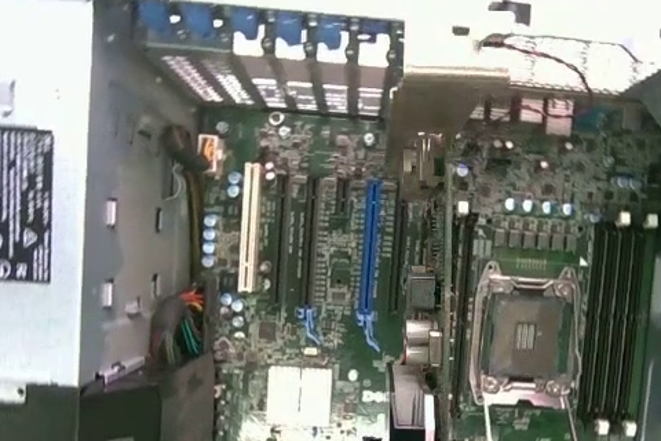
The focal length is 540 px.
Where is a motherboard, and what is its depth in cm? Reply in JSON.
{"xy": [321, 258], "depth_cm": 37.8}
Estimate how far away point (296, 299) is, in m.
0.378
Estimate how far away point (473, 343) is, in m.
0.387
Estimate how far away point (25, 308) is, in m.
0.227
